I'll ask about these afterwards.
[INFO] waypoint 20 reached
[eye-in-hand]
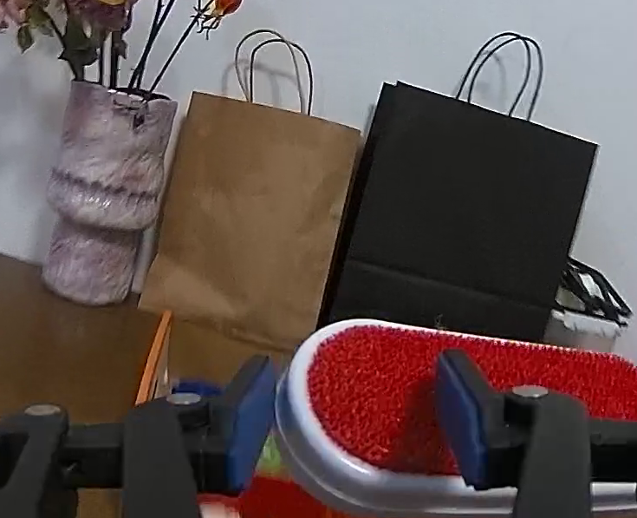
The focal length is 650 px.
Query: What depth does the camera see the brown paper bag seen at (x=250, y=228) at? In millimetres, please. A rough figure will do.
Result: 731 millimetres.
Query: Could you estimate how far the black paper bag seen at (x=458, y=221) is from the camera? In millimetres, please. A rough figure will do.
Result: 699 millimetres.
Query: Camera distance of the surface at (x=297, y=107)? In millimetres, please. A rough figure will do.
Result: 770 millimetres.
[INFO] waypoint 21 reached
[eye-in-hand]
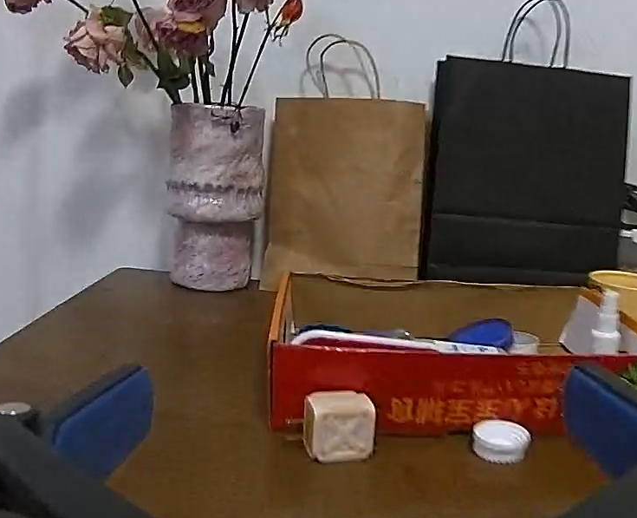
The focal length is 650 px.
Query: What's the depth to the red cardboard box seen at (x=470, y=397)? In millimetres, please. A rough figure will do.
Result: 463 millimetres.
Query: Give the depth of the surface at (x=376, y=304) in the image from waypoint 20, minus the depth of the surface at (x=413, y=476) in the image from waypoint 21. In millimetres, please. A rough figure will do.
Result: 295 millimetres.
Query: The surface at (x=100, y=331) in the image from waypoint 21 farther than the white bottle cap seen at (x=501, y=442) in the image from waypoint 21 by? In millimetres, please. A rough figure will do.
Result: 213 millimetres.
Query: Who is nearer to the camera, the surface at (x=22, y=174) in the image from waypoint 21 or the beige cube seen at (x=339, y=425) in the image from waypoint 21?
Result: The beige cube seen at (x=339, y=425) in the image from waypoint 21.
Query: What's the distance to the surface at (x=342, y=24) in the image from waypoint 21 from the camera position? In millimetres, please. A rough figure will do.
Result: 863 millimetres.
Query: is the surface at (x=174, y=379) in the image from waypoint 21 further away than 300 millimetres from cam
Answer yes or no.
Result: Yes.
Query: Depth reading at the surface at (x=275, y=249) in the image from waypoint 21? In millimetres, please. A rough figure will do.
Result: 877 millimetres.
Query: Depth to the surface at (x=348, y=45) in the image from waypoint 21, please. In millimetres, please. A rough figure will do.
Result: 867 millimetres.
